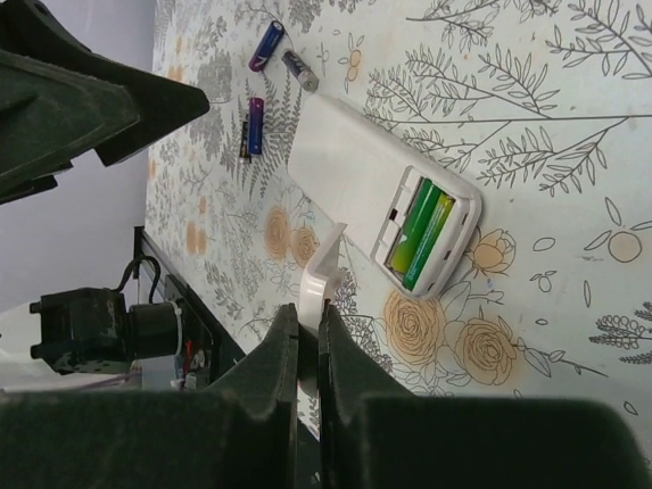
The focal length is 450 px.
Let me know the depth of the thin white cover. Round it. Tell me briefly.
13 cm, roughly.
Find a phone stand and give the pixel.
I can't answer that: there isn't a phone stand in the photo.
